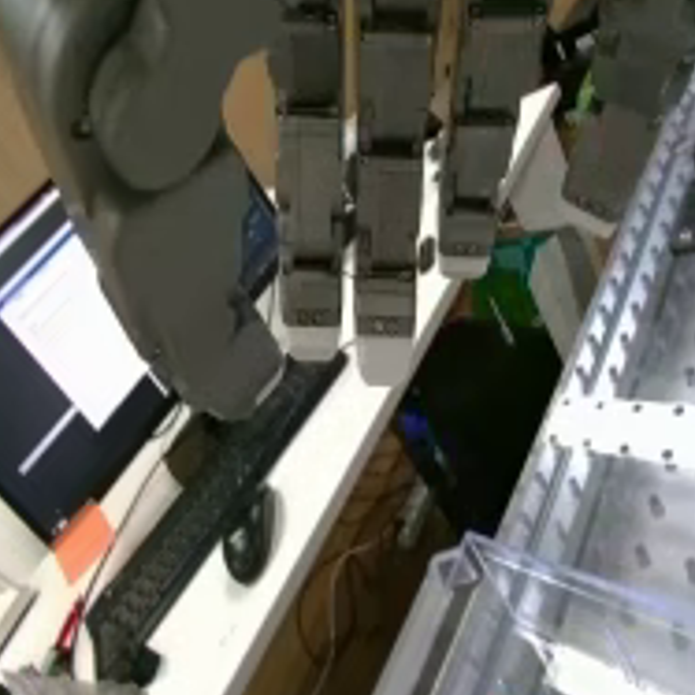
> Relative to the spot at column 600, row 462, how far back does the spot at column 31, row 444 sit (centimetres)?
roughly 47.6 cm
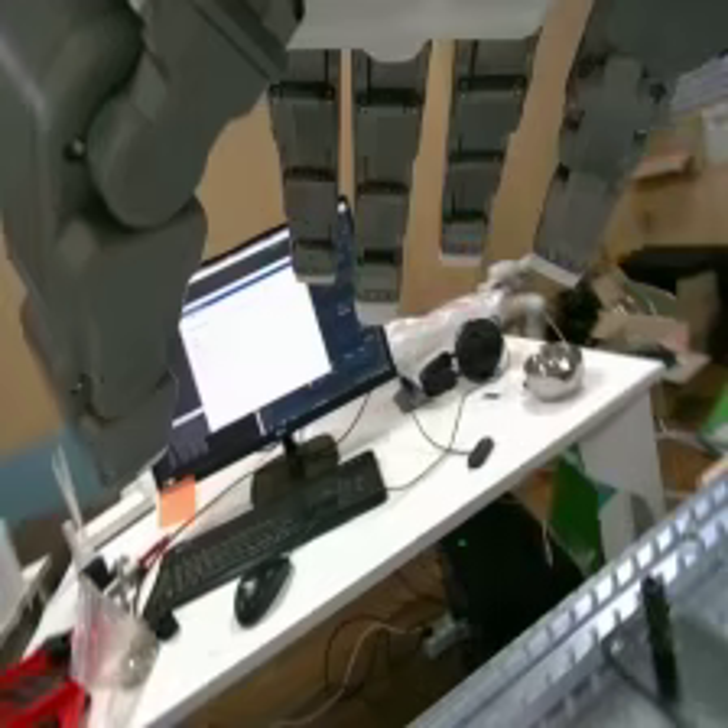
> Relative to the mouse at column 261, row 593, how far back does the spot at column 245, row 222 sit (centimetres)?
roughly 188.5 cm
